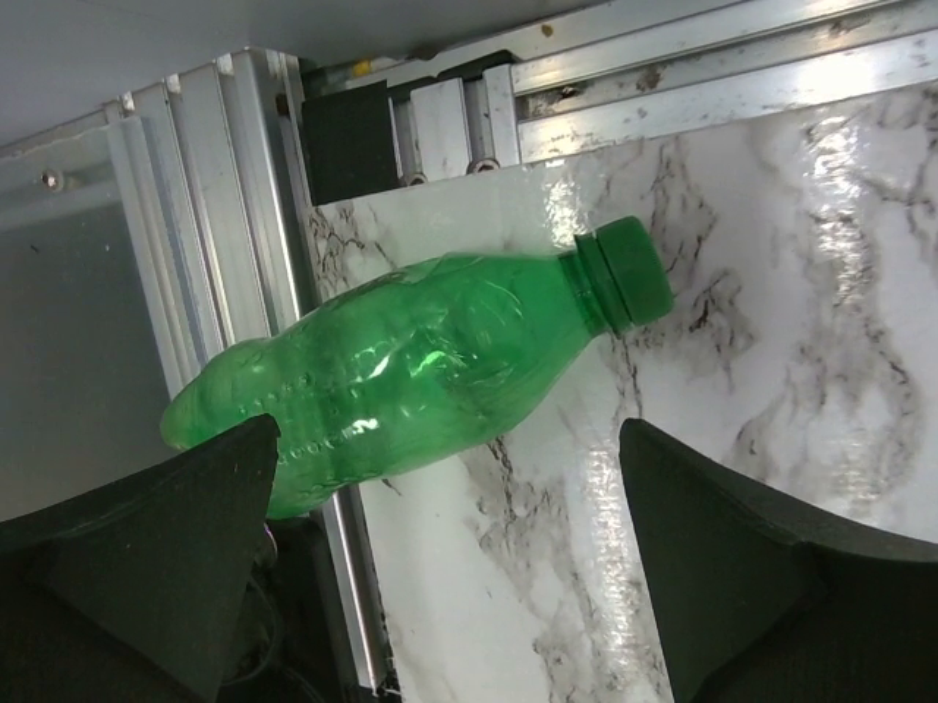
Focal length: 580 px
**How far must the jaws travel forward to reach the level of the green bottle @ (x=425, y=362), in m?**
0.016 m

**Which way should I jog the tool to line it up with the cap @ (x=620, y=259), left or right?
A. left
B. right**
B.

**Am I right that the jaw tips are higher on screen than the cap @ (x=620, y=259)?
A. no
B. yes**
A.

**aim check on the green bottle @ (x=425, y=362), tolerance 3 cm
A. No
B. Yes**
B.

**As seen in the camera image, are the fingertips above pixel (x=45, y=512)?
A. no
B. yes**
B.

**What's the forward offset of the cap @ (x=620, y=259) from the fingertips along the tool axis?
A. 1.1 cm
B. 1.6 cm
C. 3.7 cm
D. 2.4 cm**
C.

